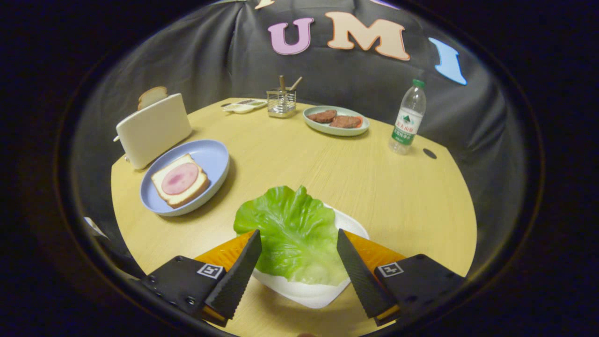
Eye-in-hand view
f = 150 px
Find a bread slice and give the pixel.

(x=180, y=181)

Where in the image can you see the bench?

I don't see any bench in this image.

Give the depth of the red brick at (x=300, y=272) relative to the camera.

I can't find the red brick in this picture.

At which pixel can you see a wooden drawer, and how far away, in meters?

I can't find the wooden drawer in this picture.

Where in the image can you see a round wooden table?

(x=374, y=187)

Checking: how far is point (x=305, y=81) from point (x=303, y=93)?

0.082 metres

Give a pixel on a green plate, and its distance along the optical axis in meters.

(x=336, y=122), 0.427 metres

Next, the distance between point (x=367, y=111) and point (x=248, y=174).

0.603 metres

